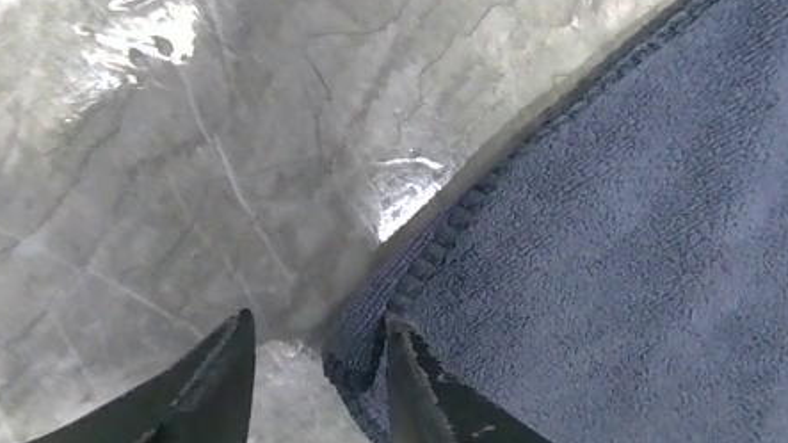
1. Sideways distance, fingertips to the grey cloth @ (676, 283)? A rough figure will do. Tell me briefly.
Around 8 centimeters to the right.
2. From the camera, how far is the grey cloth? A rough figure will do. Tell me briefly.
17 centimeters.
